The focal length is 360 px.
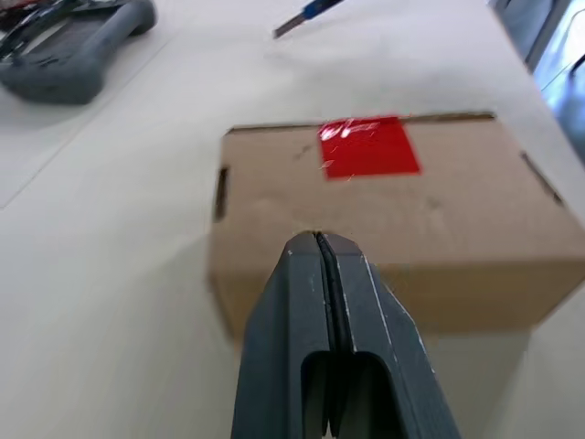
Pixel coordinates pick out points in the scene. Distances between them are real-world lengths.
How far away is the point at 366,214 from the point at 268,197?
0.122ft

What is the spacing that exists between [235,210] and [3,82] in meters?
0.365

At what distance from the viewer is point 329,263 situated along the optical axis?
0.072 meters

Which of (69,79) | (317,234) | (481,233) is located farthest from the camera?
(69,79)

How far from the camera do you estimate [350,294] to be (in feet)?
0.209

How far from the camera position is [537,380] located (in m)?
0.157

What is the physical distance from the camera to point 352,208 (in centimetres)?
13.1

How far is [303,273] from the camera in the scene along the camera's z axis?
6.8cm

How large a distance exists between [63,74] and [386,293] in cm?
38.7

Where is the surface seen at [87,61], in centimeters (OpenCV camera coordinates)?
(-19.7, -15.4, 34.1)

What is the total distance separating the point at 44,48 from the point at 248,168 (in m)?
0.360

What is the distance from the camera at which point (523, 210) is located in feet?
0.427

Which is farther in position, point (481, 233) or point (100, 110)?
point (100, 110)

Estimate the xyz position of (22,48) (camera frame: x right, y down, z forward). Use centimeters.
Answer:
(-28.3, -18.1, 37.1)

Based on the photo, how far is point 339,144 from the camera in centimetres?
15.6

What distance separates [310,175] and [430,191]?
0.155 feet

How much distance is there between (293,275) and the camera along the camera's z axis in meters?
0.068

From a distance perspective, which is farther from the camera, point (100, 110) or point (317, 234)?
point (100, 110)

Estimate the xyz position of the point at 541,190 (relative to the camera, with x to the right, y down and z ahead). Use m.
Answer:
(0.096, -0.012, 0.137)

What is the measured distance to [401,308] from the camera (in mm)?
64

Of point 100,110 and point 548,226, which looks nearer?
point 548,226

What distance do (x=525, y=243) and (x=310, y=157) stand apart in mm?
85

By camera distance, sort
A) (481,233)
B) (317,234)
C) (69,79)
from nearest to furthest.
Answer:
1. (317,234)
2. (481,233)
3. (69,79)
